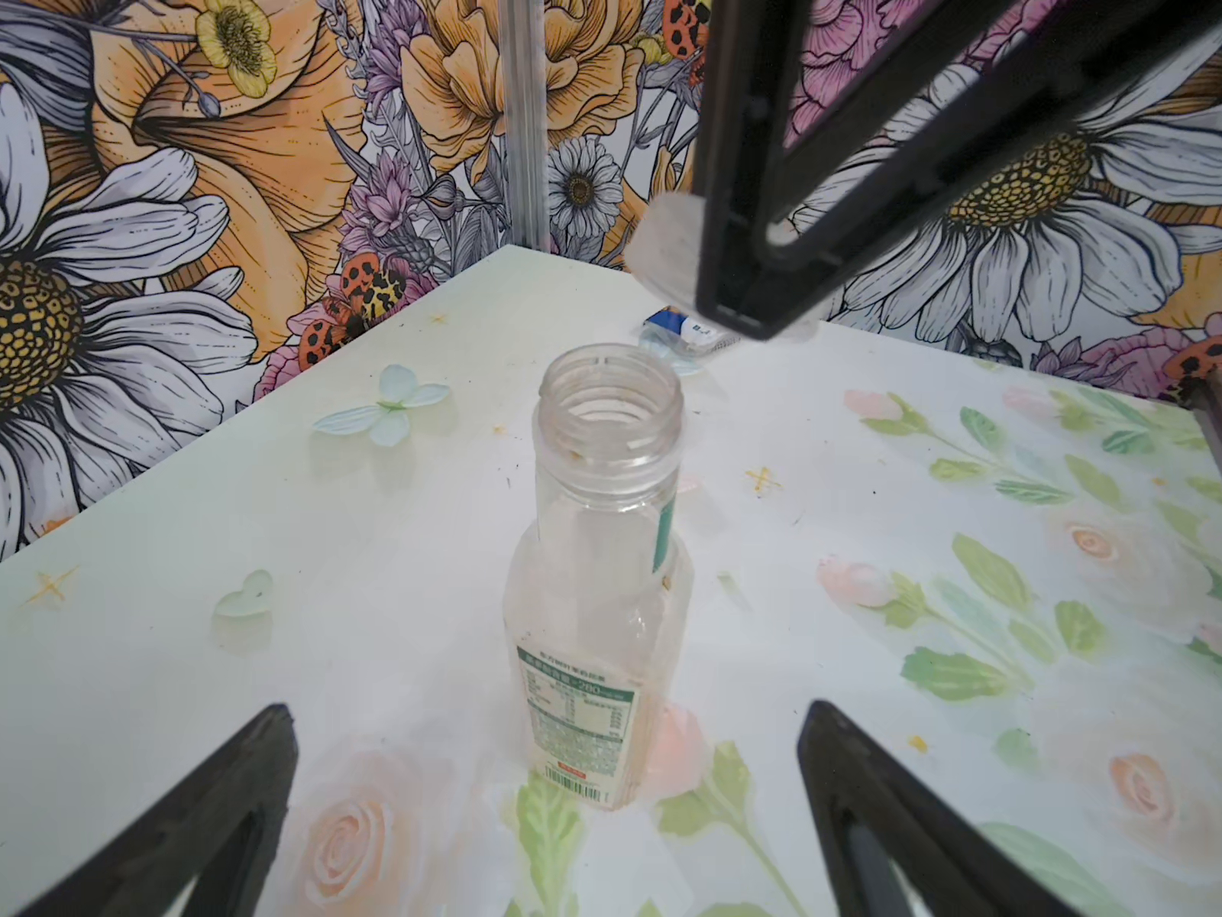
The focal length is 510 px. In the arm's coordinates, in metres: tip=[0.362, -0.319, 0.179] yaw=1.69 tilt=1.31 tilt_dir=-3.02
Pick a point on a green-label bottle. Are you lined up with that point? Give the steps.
Green-label bottle: pixel (597, 555)
Spot straight below the gripper: (568, 915)
Error right in the picture ≈ 0.012 m
Error up in the picture ≈ 0.049 m
Picture right, in the arm's axes = (cos(yaw), sin(yaw)) = (cos(1.69), sin(1.69)) = (-0.119, 0.993)
Picture up, in the arm's axes = (-sin(yaw), cos(yaw)) = (-0.993, -0.119)
Move = error right × picture right + error up × picture up = 0.012 × (-0.119, 0.993) + 0.049 × (-0.993, -0.119) = (-0.050, 0.006) m
Target = tip + move = (0.362, -0.319) + (-0.050, 0.006) = (0.312, -0.313) m
Distance to move = √((-0.050)² + 0.006²) = 0.050 m
Lined up (within 0.02 m)? 0.050 ≥ 0.02, so no
